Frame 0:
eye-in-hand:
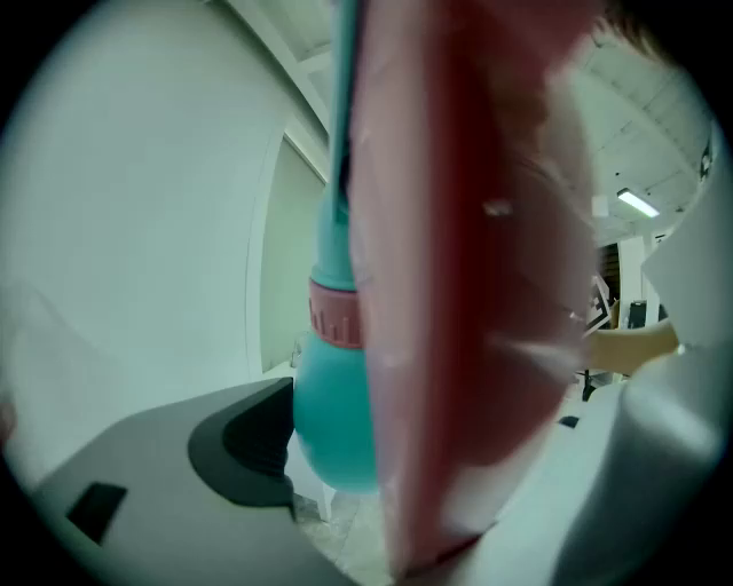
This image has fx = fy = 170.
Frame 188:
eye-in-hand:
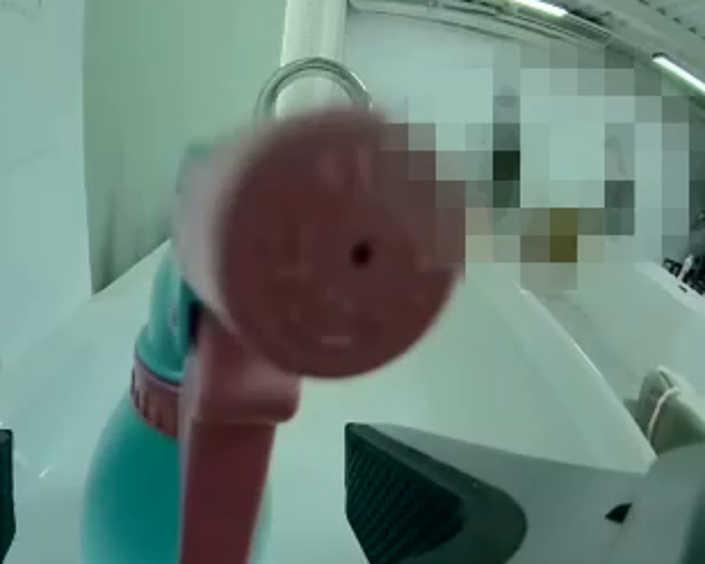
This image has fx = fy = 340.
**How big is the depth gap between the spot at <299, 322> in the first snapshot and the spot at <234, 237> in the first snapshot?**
0.680 m.

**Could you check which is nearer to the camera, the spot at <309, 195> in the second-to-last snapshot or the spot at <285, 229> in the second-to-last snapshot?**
The spot at <285, 229> in the second-to-last snapshot.

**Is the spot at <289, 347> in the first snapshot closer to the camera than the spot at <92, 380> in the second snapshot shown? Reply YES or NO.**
NO.

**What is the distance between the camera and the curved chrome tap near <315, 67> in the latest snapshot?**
0.379 m.

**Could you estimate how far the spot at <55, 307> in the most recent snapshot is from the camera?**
0.173 m.

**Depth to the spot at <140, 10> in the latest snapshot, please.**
0.278 m.

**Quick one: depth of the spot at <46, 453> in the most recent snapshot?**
0.119 m.

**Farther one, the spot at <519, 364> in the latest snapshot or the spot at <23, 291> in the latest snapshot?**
The spot at <519, 364> in the latest snapshot.

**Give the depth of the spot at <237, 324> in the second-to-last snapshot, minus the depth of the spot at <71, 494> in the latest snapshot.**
0.564 m.

